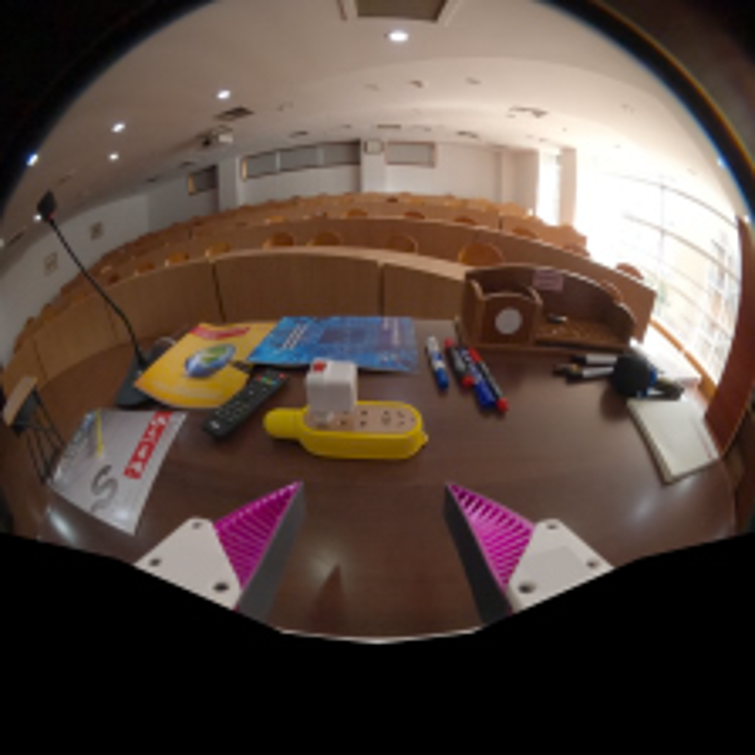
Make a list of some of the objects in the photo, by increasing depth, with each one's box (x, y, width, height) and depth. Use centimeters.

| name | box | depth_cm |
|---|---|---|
| black remote control | [202, 371, 88, 67] | 39.0 |
| marker pen | [458, 347, 37, 61] | 39.1 |
| yellow book | [135, 324, 138, 84] | 45.0 |
| wooden desk organizer | [462, 263, 172, 88] | 45.7 |
| marker pen | [445, 340, 30, 48] | 46.6 |
| marker pen | [425, 337, 23, 54] | 48.1 |
| blue book | [246, 317, 172, 57] | 52.4 |
| wooden chair | [458, 243, 48, 23] | 223.2 |
| wooden chair | [388, 233, 30, 20] | 228.0 |
| wooden chair | [307, 229, 37, 17] | 264.3 |
| wooden chair | [263, 233, 34, 16] | 278.6 |
| wooden chair | [165, 249, 24, 17] | 305.4 |

